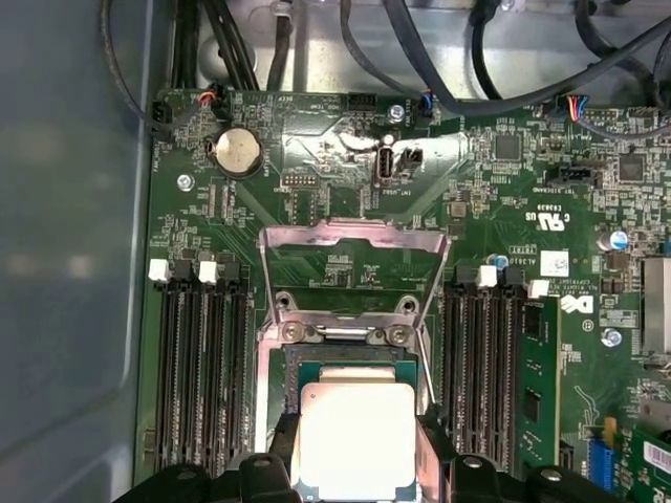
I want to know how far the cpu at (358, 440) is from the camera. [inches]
Approximately 6.0 inches
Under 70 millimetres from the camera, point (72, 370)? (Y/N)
N
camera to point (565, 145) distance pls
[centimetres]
Approximately 19.2 centimetres
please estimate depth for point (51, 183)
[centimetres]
Approximately 12.7 centimetres
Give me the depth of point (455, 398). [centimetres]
Approximately 18.3 centimetres
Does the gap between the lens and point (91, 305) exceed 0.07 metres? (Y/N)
Y
